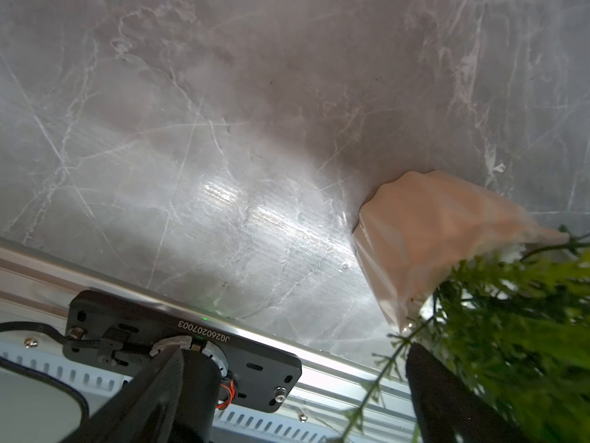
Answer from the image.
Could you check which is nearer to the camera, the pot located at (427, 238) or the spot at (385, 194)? It's the pot located at (427, 238).
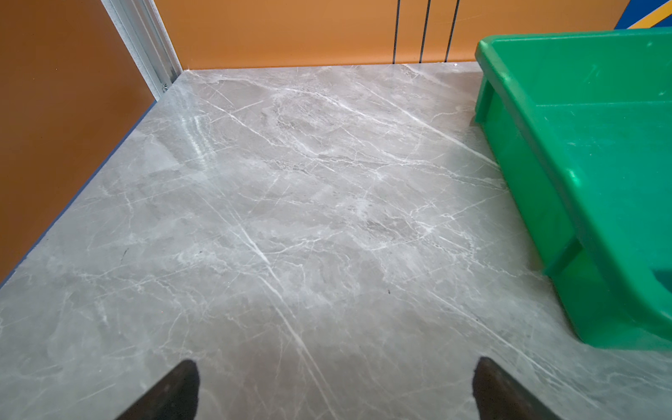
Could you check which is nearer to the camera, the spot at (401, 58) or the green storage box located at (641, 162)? It's the green storage box located at (641, 162).
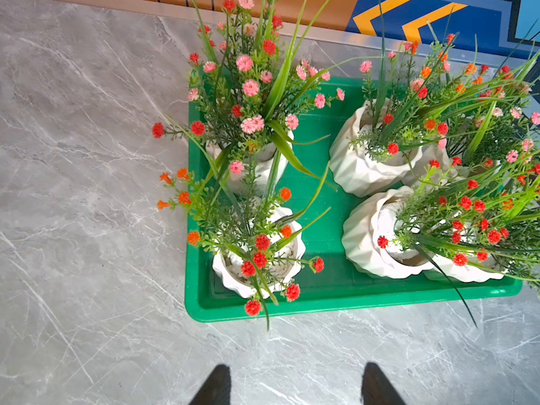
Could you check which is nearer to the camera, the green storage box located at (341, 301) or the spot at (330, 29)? It's the green storage box located at (341, 301).
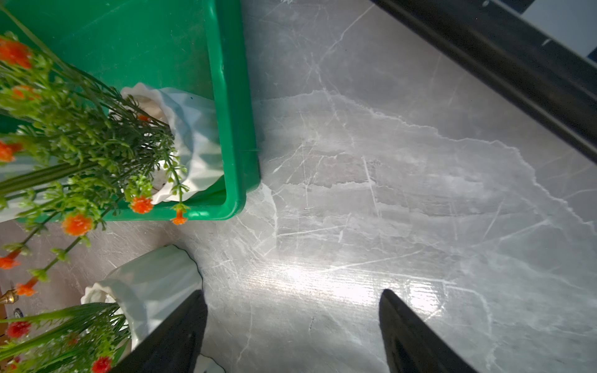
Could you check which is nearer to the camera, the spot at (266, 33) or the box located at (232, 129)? It's the box located at (232, 129).
